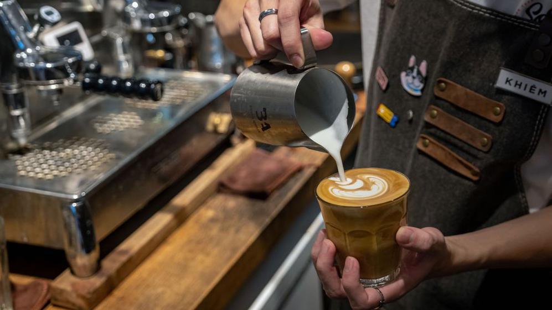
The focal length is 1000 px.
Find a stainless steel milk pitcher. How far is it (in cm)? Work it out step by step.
Pixel: (289, 100)
Opposite edges: (231, 109), (350, 90)
Size in pixels = sqrt((350 - 231)^2 + (109 - 90)^2) = 121 px
Real size: about 10.8 cm
Depth = focal length * real size / size in pixels = 1000 * 10.8 / 121 = 89.3 cm
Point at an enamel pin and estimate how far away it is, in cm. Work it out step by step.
Pixel: (414, 77)
Opposite edges: (411, 94), (415, 56)
Size in pixels = sqrt((415 - 411)^2 + (94 - 56)^2) = 38 px
Real size: about 4.0 cm
Depth = focal length * real size / size in pixels = 1000 * 4.0 / 38 = 105.3 cm
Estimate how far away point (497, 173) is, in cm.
99.8
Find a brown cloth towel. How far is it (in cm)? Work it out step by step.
Pixel: (259, 174)
Opposite edges: (220, 187), (299, 163)
Size in pixels = sqrt((299 - 220)^2 + (187 - 163)^2) = 83 px
Real size: about 10.4 cm
Depth = focal length * real size / size in pixels = 1000 * 10.4 / 83 = 125.3 cm
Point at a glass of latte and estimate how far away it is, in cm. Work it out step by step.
Pixel: (366, 220)
Opposite edges: (357, 169), (377, 285)
Size in pixels = sqrt((377 - 357)^2 + (285 - 169)^2) = 118 px
Real size: about 10.2 cm
Depth = focal length * real size / size in pixels = 1000 * 10.2 / 118 = 86.4 cm
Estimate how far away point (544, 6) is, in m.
0.925
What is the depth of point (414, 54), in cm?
104.0
